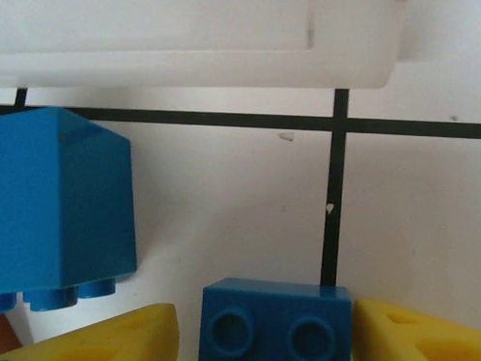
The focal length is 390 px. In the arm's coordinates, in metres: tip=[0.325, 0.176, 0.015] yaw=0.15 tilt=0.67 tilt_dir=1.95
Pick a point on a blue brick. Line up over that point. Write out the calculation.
Blue brick: pixel (273, 346)
Where the gripper would land: (263, 322)
Offset right in the image ≈ 0.004 m
Offset up in the image ≈ -0.004 m
Image right, in the arm's axes = (cos(yaw), sin(yaw)) = (cos(0.15), sin(0.15)) = (0.989, 0.149)
Image up, in the arm's axes = (-sin(yaw), cos(yaw)) = (-0.149, 0.989)
Move = offset right × image right + offset up × image up = 0.004 × (0.989, 0.149) + (-0.004) × (-0.149, 0.989) = (0.005, -0.003) m
Target = tip + move = (0.325, 0.176) + (0.005, -0.003) = (0.330, 0.173) m
Length of the move = √(0.005² + (-0.003)²) = 0.006 m
Already lined up (within 0.02 m)? 0.006 < 0.02, so yes
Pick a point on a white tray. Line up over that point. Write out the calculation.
White tray: pixel (168, 16)
Where the gripper would land: (263, 322)
Offset right in the image ≈ -0.011 m
Offset up in the image ≈ 0.060 m
Image right, in the arm's axes = (cos(yaw), sin(yaw)) = (cos(0.15), sin(0.15)) = (0.989, 0.149)
Image up, in the arm's axes = (-sin(yaw), cos(yaw)) = (-0.149, 0.989)
Move = offset right × image right + offset up × image up = -0.011 × (0.989, 0.149) + 0.060 × (-0.149, 0.989) = (-0.020, 0.058) m
Target = tip + move = (0.325, 0.176) + (-0.020, 0.058) = (0.305, 0.234) m
Length of the move = √((-0.020)² + 0.058²) = 0.061 m
Already lined up (within 0.02 m)? 0.061 ≥ 0.02, so no
